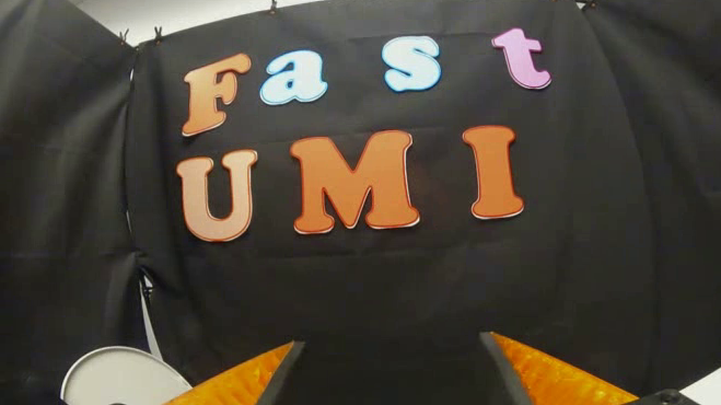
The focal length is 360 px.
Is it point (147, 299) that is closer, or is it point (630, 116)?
point (630, 116)

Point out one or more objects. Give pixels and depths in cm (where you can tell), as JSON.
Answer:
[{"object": "black cloth wall", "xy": [392, 285], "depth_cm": 98.6}, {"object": "round white plastic toilet lid", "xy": [118, 378]}]

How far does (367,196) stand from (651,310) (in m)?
1.054

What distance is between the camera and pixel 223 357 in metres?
1.059

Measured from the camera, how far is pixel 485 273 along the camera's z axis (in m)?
0.965

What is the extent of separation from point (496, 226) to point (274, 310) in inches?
28.33

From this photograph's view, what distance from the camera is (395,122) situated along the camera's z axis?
1.030 metres

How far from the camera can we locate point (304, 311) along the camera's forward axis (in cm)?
101.4

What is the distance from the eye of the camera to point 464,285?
3.171ft

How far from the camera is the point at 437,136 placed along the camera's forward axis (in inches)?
40.02

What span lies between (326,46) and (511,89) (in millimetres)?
632

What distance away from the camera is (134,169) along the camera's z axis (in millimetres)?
1117

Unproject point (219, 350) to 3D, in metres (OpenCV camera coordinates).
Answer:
(-0.491, 0.574, 1.062)

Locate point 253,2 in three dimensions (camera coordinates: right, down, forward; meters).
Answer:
(-0.536, -1.082, 1.411)

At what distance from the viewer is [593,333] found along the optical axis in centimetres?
89.5

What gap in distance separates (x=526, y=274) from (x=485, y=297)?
0.482 ft
